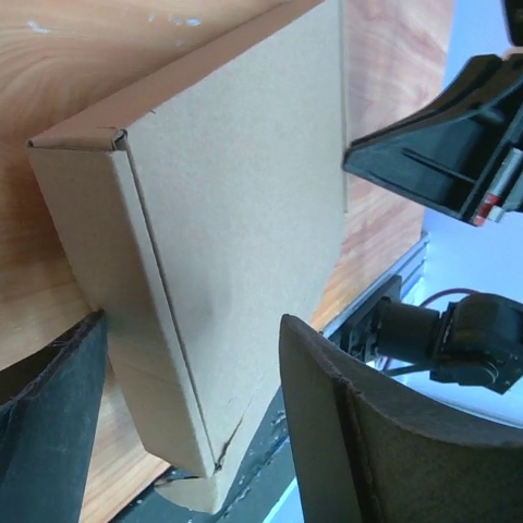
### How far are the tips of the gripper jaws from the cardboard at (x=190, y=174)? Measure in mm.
46

